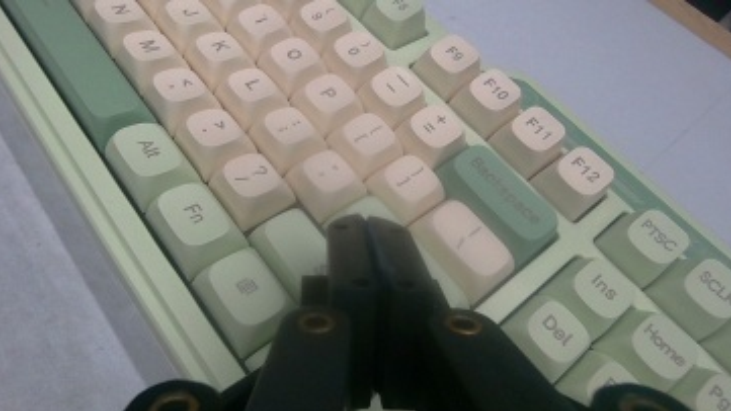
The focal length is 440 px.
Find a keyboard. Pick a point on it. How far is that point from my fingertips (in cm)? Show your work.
Where the fingertips would meet: pixel (358, 257), depth ~ 11.0 cm
Keyboard: pixel (239, 120), depth ~ 12.9 cm
Ahead = object depth - fingertip depth = 12.9 - 11.0 = 1.9 cm
Right of the fingertips ~ -3.3 cm
Down from the fingertips ~ -4.0 cm
Total distance = sqrt(ahead**2 + right**2 + down**2) = sqrt(1.9**2 + (-3.3)**2 + (-4.0)**2) = 5.5 cm
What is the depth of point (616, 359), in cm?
10.9
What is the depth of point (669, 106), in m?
0.227
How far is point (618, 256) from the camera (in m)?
0.123
